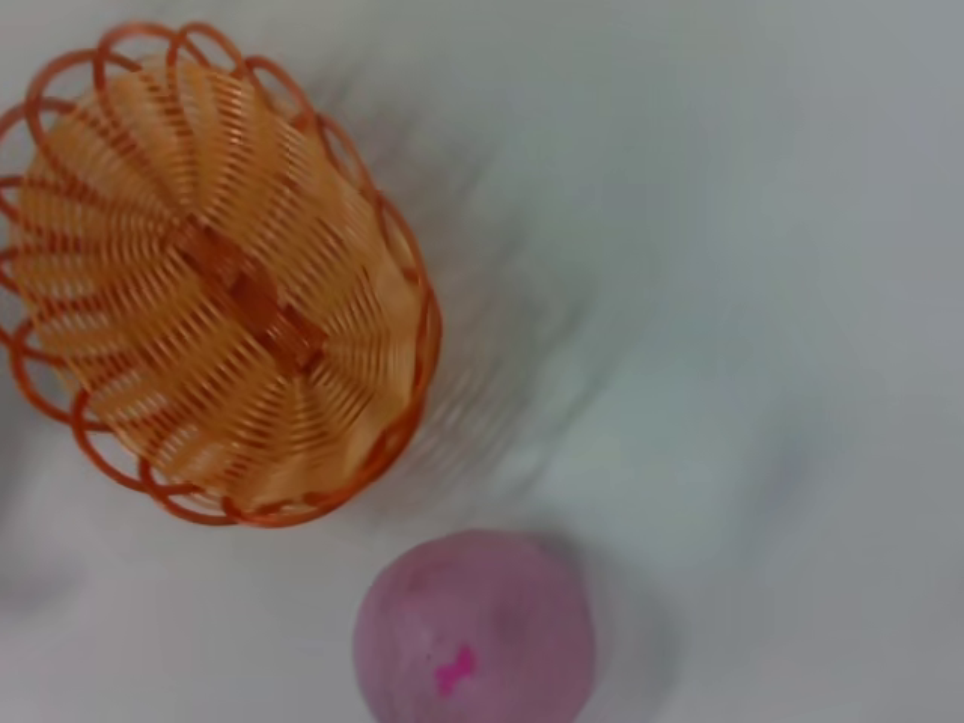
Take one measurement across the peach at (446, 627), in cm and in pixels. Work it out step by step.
Physical size: about 6.5 cm
Endpoints: (356, 627), (594, 627)
Size in the image = 594 - 356 = 238 px
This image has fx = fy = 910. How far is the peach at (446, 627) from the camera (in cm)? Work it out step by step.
Distance from the camera = focal length * physical size / size in the image = 910 * 6.5 / 238 = 24.9 cm
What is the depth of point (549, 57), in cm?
29.6
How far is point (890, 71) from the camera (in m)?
0.267
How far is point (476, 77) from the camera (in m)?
0.301
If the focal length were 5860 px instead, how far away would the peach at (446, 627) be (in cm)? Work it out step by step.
Distance from the camera = focal length * physical size / size in the image = 5860 * 6.5 / 238 = 160.0 cm
